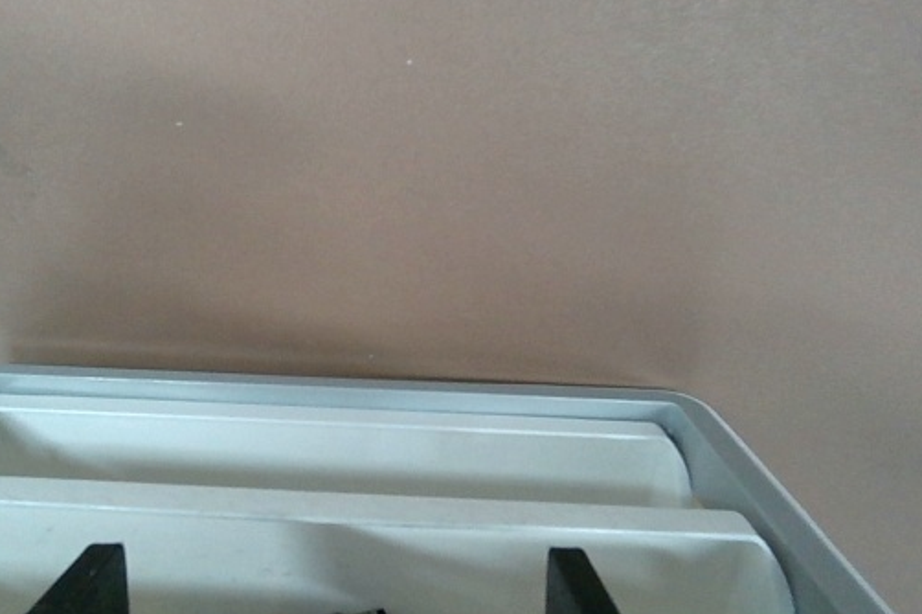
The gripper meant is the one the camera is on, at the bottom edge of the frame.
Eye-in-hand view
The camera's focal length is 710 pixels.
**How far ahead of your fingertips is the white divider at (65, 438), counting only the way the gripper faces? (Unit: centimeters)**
9.4 centimeters

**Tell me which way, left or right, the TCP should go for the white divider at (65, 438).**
left

